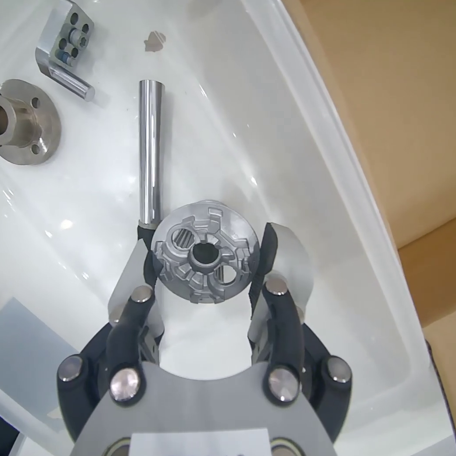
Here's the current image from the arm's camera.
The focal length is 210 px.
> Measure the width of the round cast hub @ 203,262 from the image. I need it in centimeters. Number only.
5.6
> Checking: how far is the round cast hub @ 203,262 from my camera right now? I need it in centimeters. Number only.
11.0
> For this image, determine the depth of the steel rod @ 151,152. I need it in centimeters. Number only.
14.4
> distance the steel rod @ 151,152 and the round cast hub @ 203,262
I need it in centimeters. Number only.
8.6
